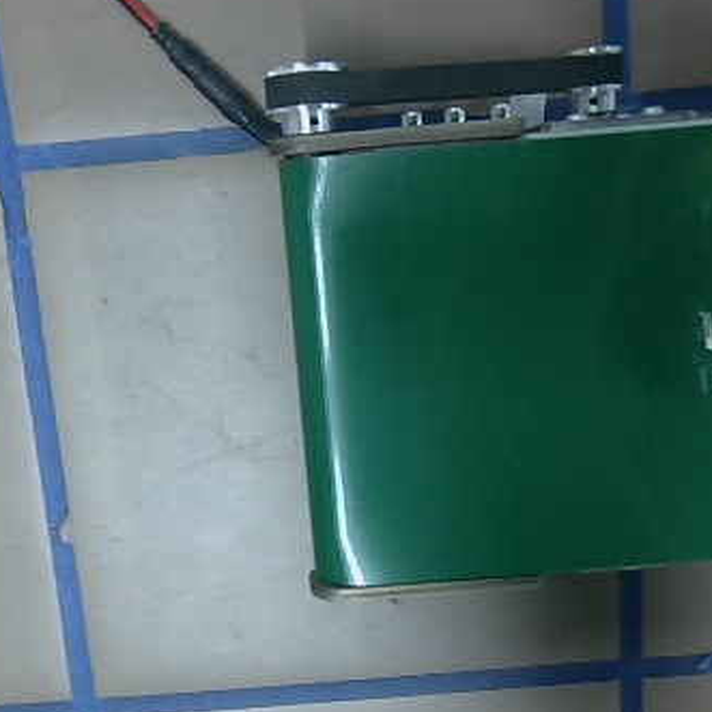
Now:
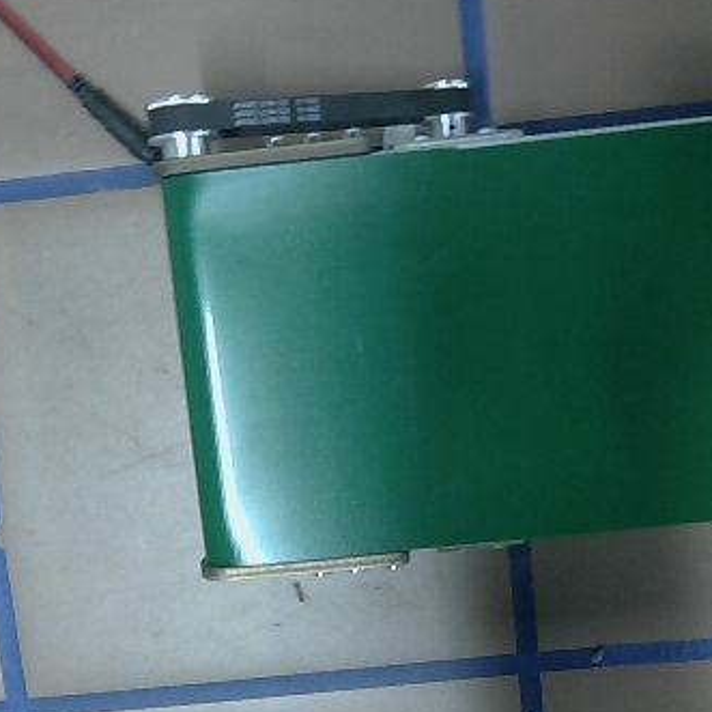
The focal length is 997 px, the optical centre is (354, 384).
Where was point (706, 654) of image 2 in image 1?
out of view
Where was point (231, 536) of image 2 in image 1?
[343, 555]
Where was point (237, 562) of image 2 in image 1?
[350, 582]
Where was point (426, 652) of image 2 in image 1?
[524, 657]
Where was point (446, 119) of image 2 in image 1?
[594, 92]
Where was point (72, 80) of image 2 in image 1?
[156, 29]
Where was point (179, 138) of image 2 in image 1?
[303, 112]
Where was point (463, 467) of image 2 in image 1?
[606, 487]
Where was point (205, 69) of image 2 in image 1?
[307, 19]
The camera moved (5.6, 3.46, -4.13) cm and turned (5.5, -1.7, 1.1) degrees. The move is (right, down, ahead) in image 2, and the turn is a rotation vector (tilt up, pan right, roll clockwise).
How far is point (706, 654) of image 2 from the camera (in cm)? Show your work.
In image 1: out of view, so can't triangulate
Depth ≈ 45.7 cm
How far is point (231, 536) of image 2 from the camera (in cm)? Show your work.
In image 1: (343, 555)
Lens distortion: small
With the camera's turn undone = (343, 555) rotated by (-5.5, 1.7, -1.1) degrees = (377, 655)
Parallax in x = 377 - 231 = 146 px
Pixels from centre = 377 - 354 = 23 px
Depth = (focal length · move right - pixels from centre · move ahead) / parallax = (997 · 5.6 - 23 · (-4.13)) / 146 = (5583.2 - (-94.99)) / 146 = 5678.19 / 146 = 38.9 cm
